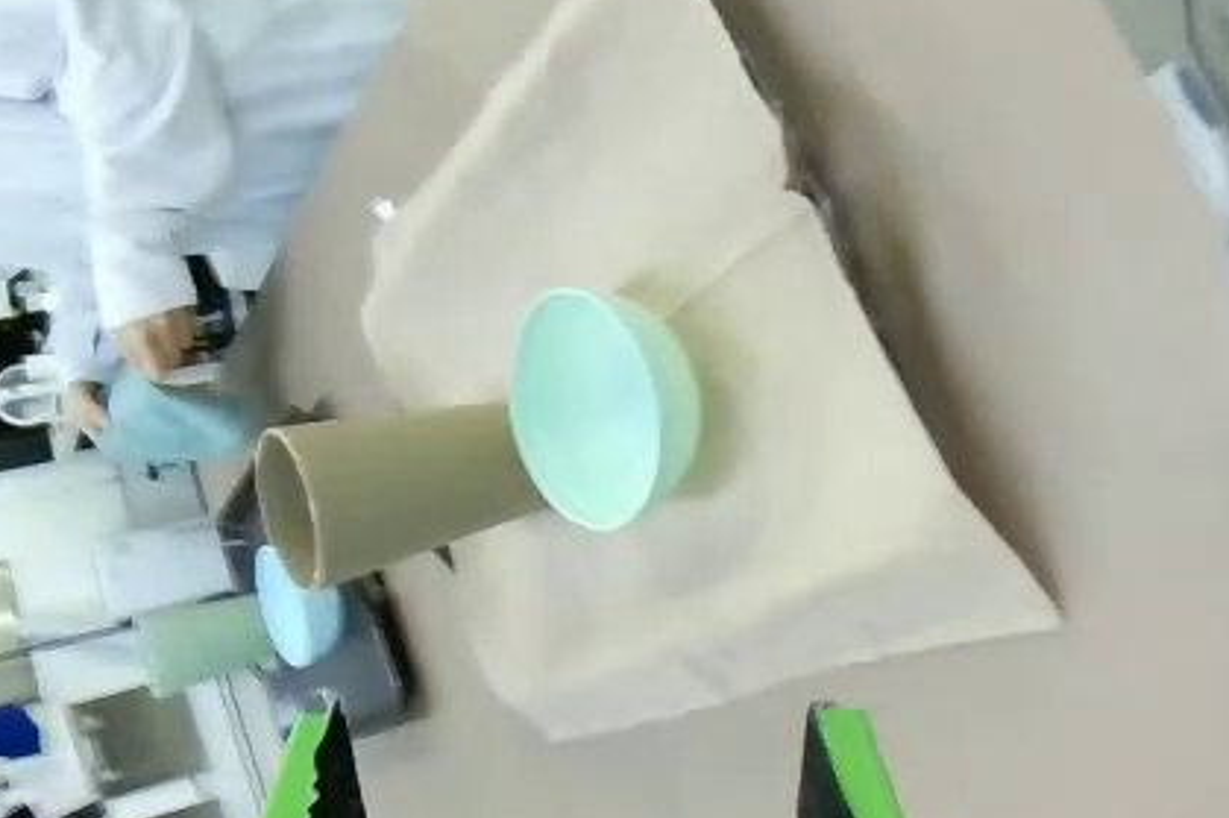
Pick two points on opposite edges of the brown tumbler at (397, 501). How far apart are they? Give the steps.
Real size ~ 7.4 cm
Opposite edges: (368, 421), (417, 553)
Apparent size = sqrt((417 - 368)**2 + (553 - 421)**2) = 141 px
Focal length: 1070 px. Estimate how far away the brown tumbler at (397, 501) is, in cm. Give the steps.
Distance = focal length * real size / apparent size = 1070 * 7.4 / 141 = 56.2 cm
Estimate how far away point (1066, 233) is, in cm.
33.7
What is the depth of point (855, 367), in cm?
41.2
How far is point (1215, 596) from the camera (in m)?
0.311
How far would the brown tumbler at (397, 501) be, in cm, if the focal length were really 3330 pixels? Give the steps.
Distance = focal length * real size / apparent size = 3330 * 7.4 / 141 = 174.8 cm
